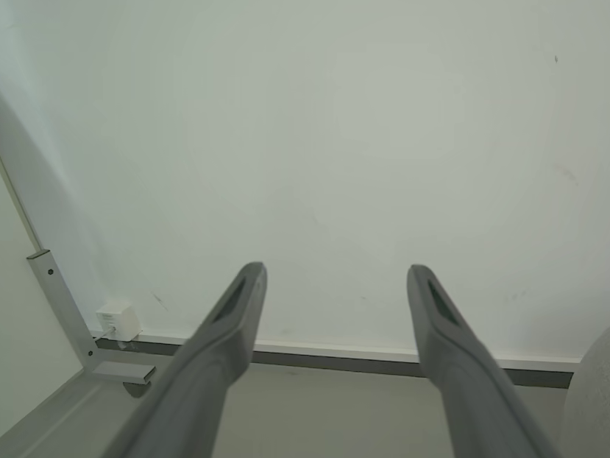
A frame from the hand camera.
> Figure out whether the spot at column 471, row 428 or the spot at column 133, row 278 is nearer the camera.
The spot at column 471, row 428.
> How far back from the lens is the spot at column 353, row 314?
76.0 cm.
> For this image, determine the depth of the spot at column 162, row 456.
5.8 cm.
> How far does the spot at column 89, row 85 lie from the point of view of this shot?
78.4 cm.
